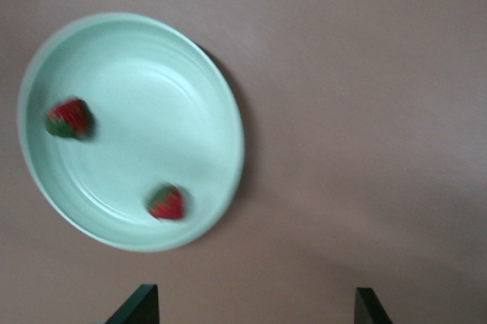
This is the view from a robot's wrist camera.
If you stood where the camera is, facing the same way, which way, left or right, would you turn your head to look straight at the pale mint-green plate at (163, 107)?
=> left
If the gripper sweeps from the far right of the camera view to the far left, does it pass the red strawberry at (165, 205) before or after passing its current position?
=> after
